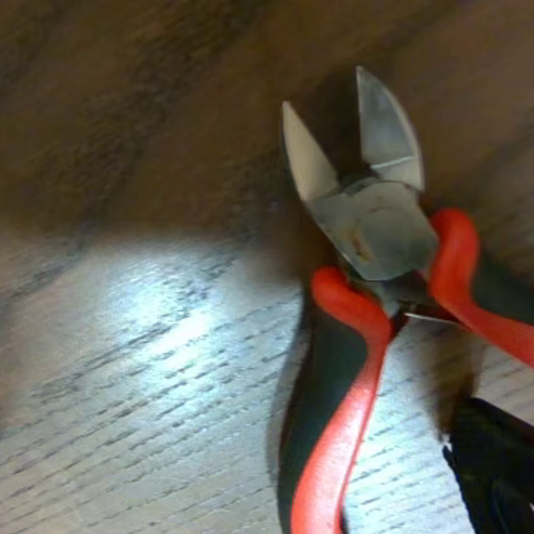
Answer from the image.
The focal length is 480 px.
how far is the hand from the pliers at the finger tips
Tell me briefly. Around 0.052 meters, I'd say.
